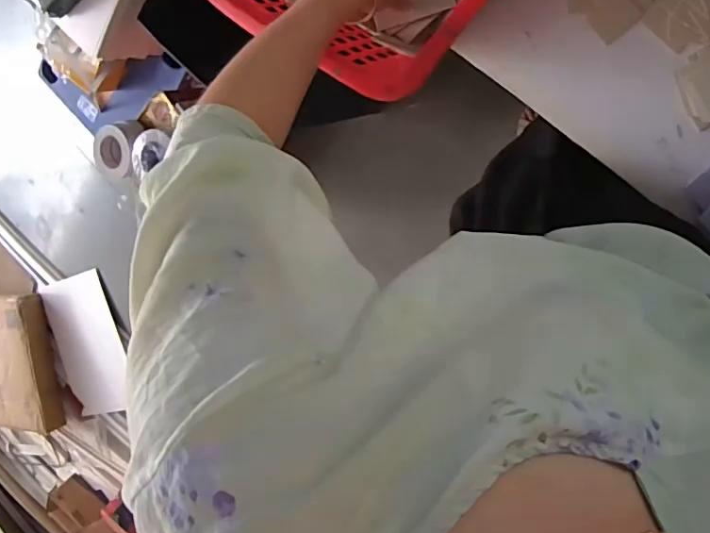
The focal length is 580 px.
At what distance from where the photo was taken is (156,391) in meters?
0.227

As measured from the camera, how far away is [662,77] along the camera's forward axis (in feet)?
1.707

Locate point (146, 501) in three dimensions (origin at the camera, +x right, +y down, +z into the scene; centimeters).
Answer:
(-7.8, 8.7, 19.1)

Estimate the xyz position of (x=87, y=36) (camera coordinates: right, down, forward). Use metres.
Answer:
(-0.666, -0.525, 1.221)

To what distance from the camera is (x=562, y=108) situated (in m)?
0.578

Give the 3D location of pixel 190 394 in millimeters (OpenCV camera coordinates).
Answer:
(-65, 51, 219)

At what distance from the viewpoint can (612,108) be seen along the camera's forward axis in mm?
558

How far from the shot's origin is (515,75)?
58.2cm

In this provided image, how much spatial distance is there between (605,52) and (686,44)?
9.1cm

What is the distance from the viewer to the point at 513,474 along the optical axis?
217mm

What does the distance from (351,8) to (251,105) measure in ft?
0.492

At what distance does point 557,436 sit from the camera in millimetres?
224

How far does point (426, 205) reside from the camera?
1210mm

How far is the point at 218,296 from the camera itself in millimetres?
268
